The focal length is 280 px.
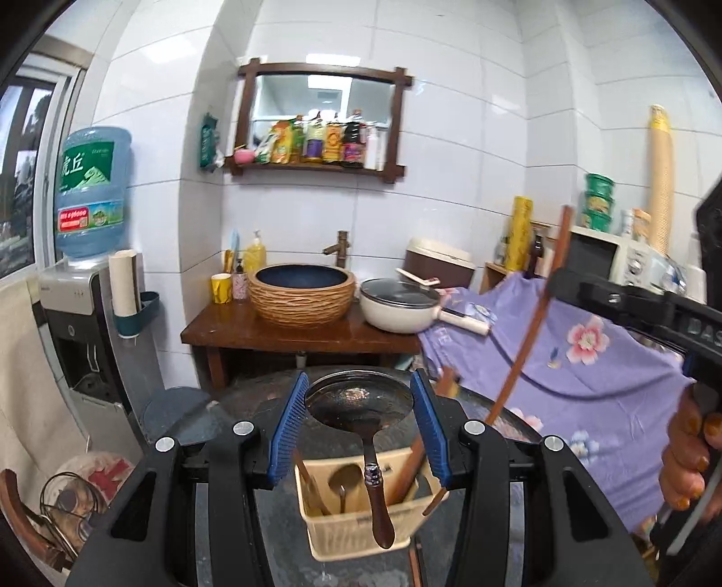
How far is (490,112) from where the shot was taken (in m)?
1.047

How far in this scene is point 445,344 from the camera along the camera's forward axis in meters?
0.883

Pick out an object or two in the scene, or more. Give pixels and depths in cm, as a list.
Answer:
- cream basket (357, 528): 20.4 cm
- basin (301, 293): 80.1 cm

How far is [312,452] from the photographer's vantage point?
16.98 inches

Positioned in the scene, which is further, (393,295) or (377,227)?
(377,227)

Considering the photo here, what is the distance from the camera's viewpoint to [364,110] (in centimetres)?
100.5

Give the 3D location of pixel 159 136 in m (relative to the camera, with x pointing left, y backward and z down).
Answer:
(0.638, -0.581, -0.530)

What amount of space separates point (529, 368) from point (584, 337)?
22.0cm

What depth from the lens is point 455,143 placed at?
3.606ft

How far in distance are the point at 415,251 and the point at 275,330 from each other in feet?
1.986

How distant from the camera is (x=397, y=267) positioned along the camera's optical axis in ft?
4.162

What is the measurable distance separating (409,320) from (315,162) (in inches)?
27.93

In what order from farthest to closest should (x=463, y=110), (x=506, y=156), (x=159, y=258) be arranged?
(x=506, y=156)
(x=463, y=110)
(x=159, y=258)

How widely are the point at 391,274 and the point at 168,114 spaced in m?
1.140

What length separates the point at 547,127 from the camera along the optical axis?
94.1 centimetres

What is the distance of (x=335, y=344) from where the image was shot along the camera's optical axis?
832 millimetres

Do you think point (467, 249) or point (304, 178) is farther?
point (467, 249)

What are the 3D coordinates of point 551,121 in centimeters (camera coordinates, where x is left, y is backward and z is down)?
(-94.3, -89.9, -90.5)
